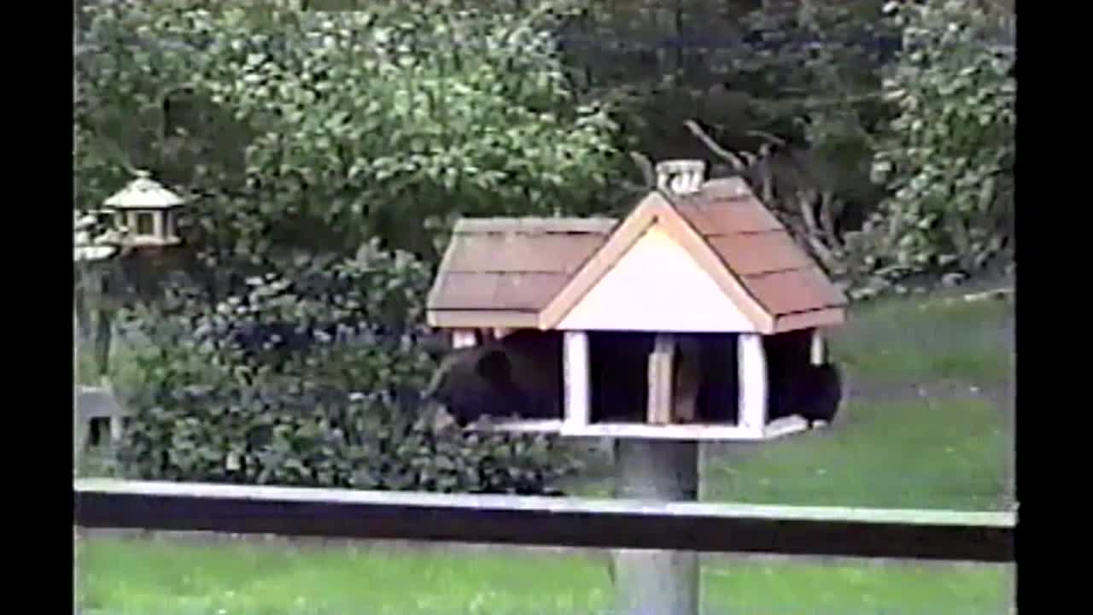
Query: Tell me the actual length of the large wooden birdhouse at [654, 312]. (in meters)
Result: It's about 0.55 metres long.
Query: How far from the camera would you say the birdhouse floor platform at [657, 431] is in meters?
Result: The depth is 3.65 metres.
